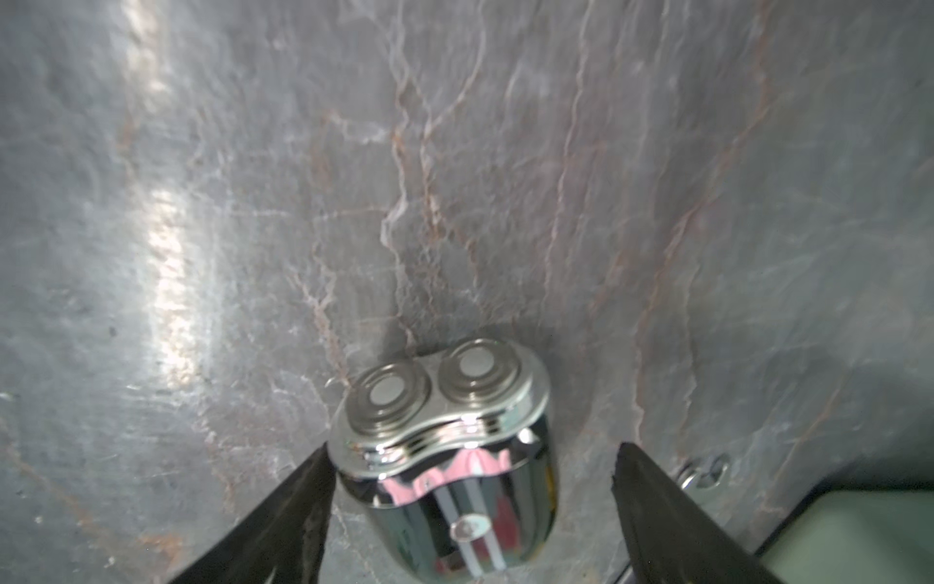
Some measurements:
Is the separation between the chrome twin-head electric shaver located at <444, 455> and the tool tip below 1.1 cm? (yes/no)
No.
